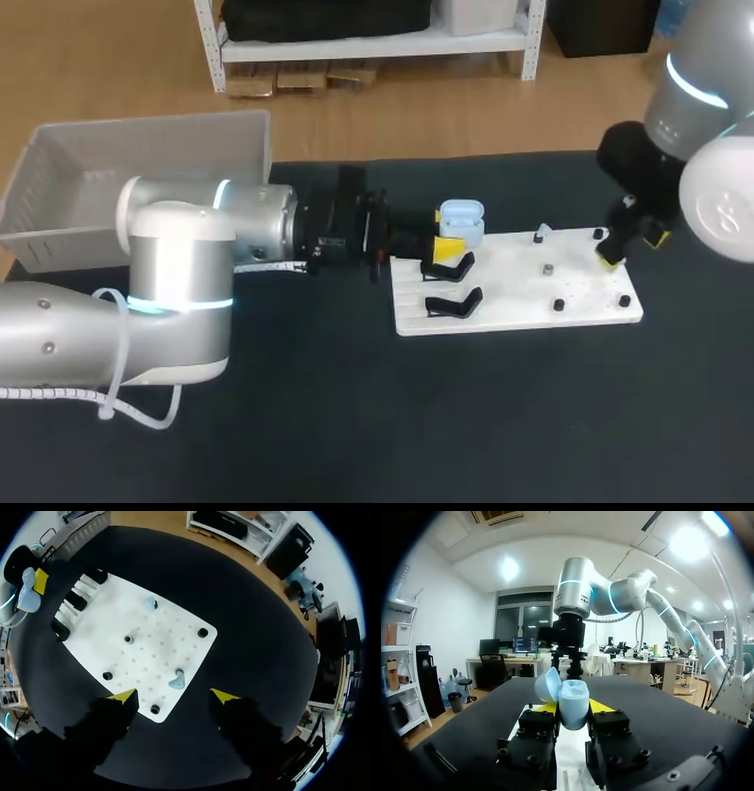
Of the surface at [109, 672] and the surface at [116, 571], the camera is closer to the surface at [109, 672].
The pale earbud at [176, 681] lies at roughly 133 millimeters from the camera.
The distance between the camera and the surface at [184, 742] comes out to 152 millimeters.
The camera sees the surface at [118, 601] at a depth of 172 millimeters.
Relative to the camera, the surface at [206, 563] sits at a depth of 198 millimeters.
